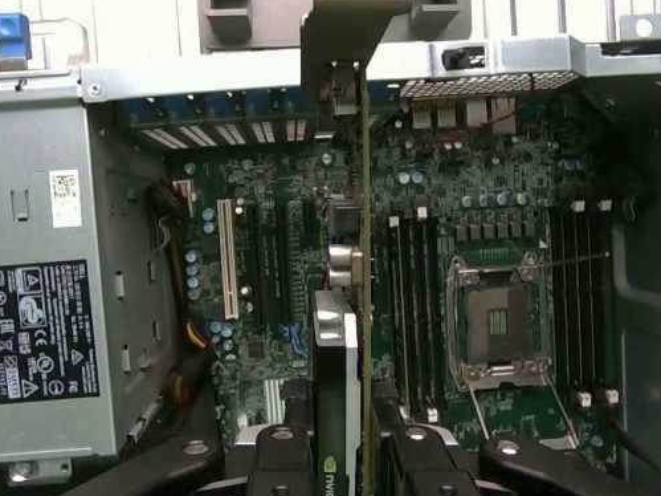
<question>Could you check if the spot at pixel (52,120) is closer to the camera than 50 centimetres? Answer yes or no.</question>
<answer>Yes.</answer>
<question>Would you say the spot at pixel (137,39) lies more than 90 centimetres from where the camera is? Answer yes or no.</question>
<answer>No.</answer>
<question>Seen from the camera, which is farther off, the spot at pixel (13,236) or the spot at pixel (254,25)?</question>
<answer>spot at pixel (254,25)</answer>
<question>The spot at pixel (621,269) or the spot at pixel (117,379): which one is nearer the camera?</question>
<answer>spot at pixel (117,379)</answer>
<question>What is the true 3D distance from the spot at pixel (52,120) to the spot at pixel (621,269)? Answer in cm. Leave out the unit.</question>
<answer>39.5</answer>
